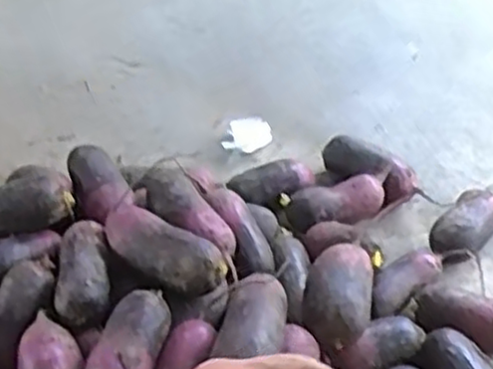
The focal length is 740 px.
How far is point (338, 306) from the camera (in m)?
0.80
